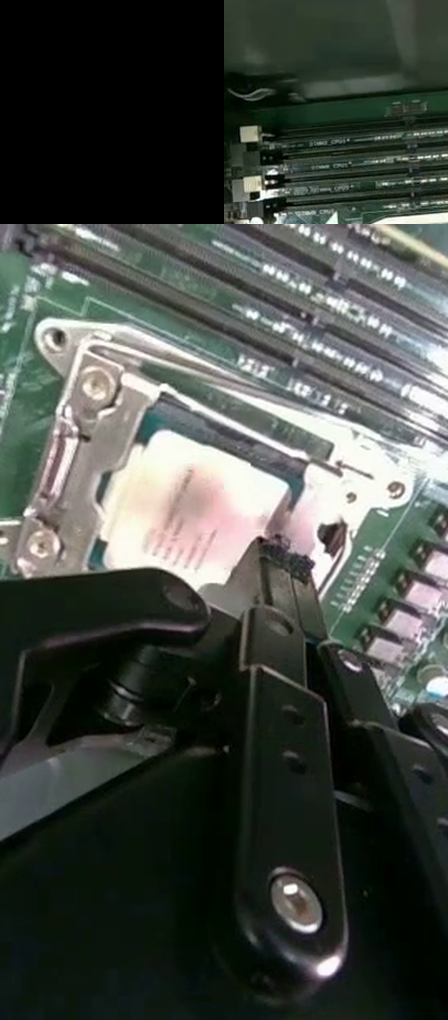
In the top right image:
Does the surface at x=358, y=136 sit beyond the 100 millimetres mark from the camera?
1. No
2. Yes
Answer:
2. Yes
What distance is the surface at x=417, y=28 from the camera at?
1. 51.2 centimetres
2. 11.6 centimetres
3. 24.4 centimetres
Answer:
2. 11.6 centimetres
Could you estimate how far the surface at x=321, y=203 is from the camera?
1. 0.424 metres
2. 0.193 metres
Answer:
2. 0.193 metres
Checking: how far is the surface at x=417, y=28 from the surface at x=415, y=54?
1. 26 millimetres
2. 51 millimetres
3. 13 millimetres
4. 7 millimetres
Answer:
1. 26 millimetres
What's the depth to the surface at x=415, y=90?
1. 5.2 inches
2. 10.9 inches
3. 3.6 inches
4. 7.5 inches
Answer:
4. 7.5 inches
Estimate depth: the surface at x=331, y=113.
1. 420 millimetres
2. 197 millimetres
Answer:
2. 197 millimetres
